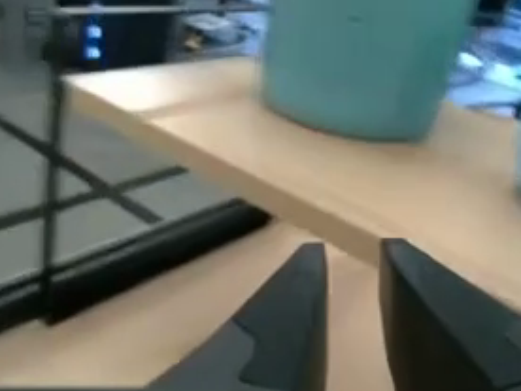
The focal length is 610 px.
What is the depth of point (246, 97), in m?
0.328
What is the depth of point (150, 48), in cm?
371.2
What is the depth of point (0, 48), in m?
3.683
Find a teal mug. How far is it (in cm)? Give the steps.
Position in the image: (367, 25)
Opposite edges: (269, 12), (462, 47)
Apparent span = √((462 - 269)² + (47 - 12)²) = 196 px
Actual span ≈ 9.5 cm
Depth = focal length × actual span / apparent span = 610 × 9.5 / 196 = 29.6 cm
